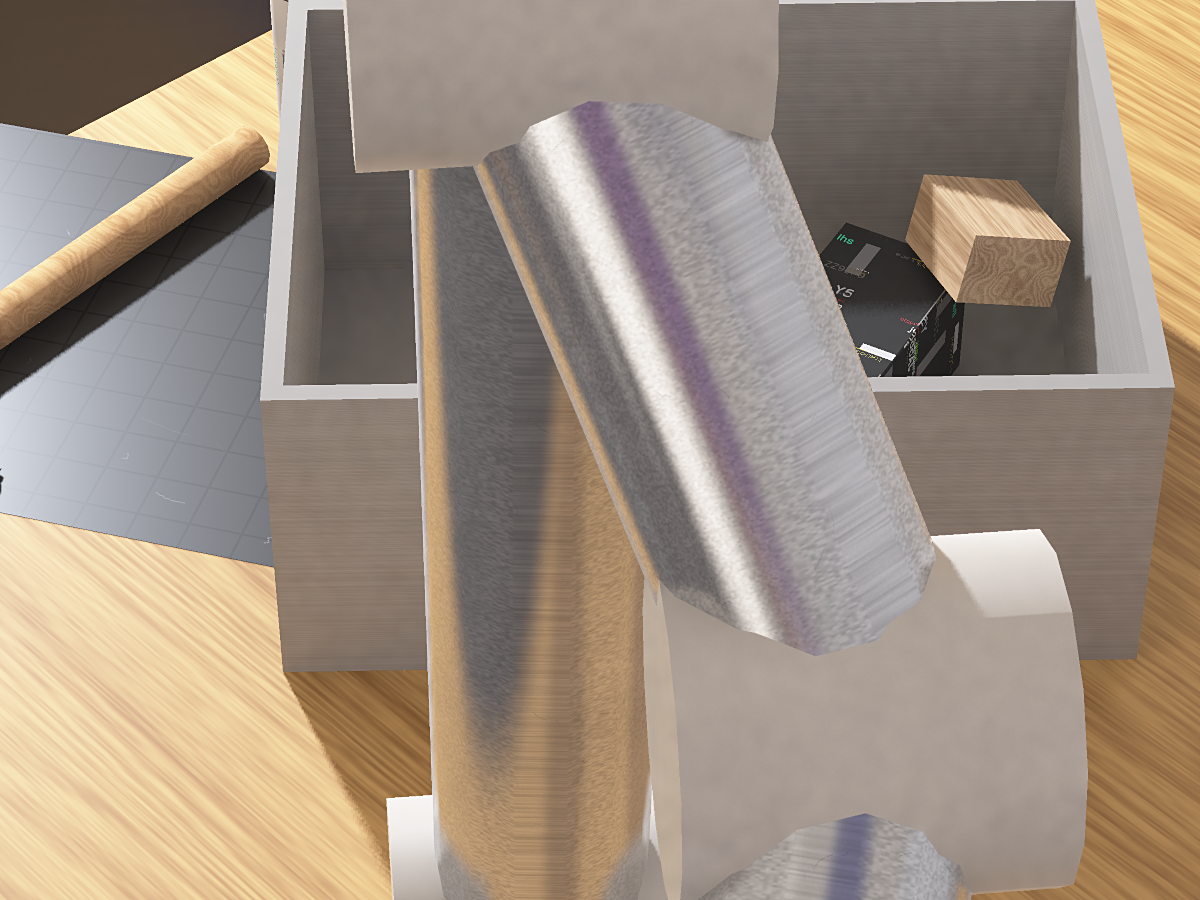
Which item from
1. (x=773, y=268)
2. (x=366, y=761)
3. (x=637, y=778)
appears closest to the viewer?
(x=773, y=268)

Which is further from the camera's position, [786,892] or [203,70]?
[203,70]

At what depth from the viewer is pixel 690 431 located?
98.6cm

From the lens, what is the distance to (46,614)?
173.9 cm

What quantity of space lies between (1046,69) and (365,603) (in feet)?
1.49

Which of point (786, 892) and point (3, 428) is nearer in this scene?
point (786, 892)

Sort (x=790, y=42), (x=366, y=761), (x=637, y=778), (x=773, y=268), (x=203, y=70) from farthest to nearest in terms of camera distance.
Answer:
(x=203, y=70), (x=790, y=42), (x=366, y=761), (x=637, y=778), (x=773, y=268)

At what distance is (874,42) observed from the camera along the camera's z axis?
6.006 feet

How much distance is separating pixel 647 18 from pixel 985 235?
831mm

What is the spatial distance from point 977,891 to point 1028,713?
0.06 m

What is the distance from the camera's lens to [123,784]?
5.441 feet

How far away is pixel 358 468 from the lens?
1.62 metres

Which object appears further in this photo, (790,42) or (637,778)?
(790,42)

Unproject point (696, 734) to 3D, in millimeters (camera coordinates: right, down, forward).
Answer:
(26, 77, 991)

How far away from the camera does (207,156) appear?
77.07 inches

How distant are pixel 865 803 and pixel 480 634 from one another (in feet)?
0.74

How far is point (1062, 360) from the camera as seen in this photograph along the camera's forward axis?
1869 millimetres

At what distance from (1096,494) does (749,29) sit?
28.62 inches

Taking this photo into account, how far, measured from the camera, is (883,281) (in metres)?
1.81

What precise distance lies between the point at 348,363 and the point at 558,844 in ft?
2.04

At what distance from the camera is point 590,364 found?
39.09 inches

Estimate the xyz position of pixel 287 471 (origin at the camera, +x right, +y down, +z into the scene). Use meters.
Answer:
(-0.139, 0.010, 1.624)

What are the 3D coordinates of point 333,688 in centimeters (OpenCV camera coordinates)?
(-12.4, 11.1, 170.3)
